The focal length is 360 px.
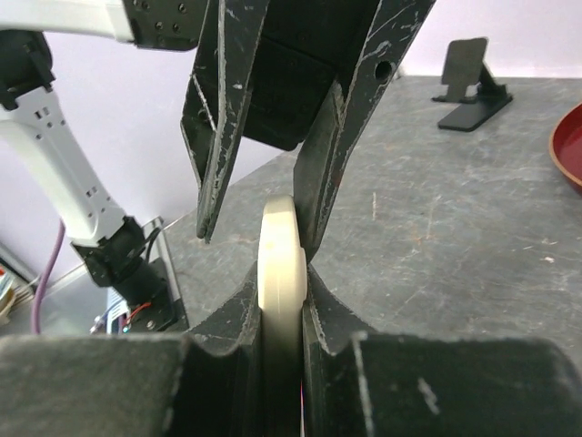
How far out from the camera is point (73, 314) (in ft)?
2.149

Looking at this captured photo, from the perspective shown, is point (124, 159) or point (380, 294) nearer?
point (380, 294)

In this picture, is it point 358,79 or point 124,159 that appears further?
point 124,159

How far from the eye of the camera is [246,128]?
18.3 centimetres

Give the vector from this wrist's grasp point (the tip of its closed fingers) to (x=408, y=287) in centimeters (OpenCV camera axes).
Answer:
(13.0, 5.2, 23.3)

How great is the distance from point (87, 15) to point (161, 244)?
1.712ft

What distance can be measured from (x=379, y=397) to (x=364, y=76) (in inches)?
4.95

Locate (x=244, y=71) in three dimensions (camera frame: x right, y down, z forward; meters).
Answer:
(-0.016, -0.051, 0.123)

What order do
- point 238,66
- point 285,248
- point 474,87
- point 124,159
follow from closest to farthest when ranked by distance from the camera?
1. point 285,248
2. point 238,66
3. point 474,87
4. point 124,159

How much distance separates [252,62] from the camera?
124 millimetres

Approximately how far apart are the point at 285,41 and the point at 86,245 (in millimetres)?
435

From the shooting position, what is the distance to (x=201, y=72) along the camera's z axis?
6.20 inches

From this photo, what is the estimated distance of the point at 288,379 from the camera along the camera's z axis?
0.306 ft

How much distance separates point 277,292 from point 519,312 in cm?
30.4

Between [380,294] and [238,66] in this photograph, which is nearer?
[238,66]

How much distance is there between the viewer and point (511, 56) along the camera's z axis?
2.193 feet

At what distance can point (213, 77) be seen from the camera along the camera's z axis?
0.160 m

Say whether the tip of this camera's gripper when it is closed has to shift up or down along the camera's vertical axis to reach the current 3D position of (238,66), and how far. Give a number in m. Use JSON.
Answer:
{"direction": "up", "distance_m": 0.074}

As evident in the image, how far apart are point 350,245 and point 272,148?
481 mm

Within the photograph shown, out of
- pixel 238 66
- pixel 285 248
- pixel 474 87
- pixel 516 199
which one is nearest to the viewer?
pixel 285 248

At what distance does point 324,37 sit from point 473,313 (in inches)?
11.43

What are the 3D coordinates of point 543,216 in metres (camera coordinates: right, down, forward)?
(0.274, -0.004, 0.379)

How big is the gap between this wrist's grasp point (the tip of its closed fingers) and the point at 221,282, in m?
0.406

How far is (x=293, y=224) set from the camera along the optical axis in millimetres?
116

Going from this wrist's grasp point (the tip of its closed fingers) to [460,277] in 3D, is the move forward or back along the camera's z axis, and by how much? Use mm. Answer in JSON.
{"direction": "forward", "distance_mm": 215}

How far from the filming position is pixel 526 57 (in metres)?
0.644

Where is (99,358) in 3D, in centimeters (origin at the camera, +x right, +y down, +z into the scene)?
(-1.8, 1.3, 3.4)
